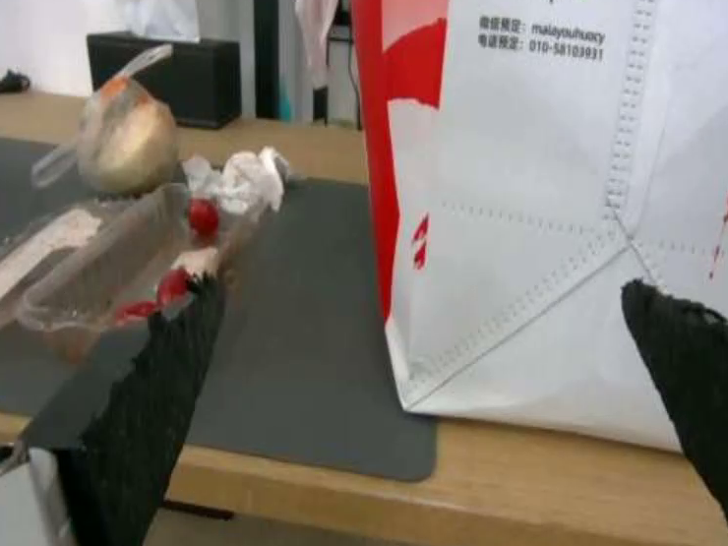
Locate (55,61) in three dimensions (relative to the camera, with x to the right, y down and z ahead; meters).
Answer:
(-0.580, -0.299, 0.927)

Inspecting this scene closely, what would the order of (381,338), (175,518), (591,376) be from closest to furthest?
(591,376), (381,338), (175,518)

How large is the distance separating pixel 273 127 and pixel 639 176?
27.14 inches

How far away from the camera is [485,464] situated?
260mm

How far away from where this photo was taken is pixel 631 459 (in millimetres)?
267

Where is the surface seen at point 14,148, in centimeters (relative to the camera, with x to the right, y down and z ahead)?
(-43.8, -11.7, 61.7)

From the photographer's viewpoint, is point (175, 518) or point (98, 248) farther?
point (175, 518)

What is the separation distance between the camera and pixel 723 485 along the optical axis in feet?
0.281

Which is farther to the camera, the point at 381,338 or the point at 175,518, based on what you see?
the point at 175,518

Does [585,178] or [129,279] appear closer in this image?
[585,178]

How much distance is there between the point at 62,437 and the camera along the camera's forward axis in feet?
0.233

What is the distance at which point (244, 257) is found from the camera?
428 millimetres

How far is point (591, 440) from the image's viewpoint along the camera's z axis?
0.277 meters

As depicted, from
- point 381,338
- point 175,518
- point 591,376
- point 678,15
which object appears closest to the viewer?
point 678,15

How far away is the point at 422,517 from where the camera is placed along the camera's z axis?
245mm

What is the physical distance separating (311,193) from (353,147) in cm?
22.7

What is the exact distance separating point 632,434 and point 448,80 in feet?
0.594

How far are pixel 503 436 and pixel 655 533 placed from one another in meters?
0.084

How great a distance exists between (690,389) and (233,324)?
0.300 metres

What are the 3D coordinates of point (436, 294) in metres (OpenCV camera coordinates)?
(0.040, 0.009, 0.262)

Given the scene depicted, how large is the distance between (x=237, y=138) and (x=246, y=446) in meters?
0.570

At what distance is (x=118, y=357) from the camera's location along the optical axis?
86 millimetres

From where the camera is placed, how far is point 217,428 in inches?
10.50
